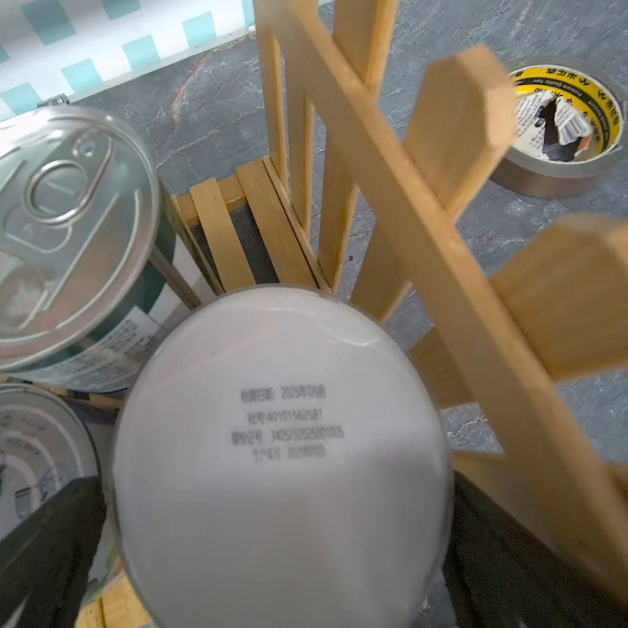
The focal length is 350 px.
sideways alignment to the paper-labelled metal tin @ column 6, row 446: Left by 88 mm
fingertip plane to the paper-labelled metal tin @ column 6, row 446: 22 mm
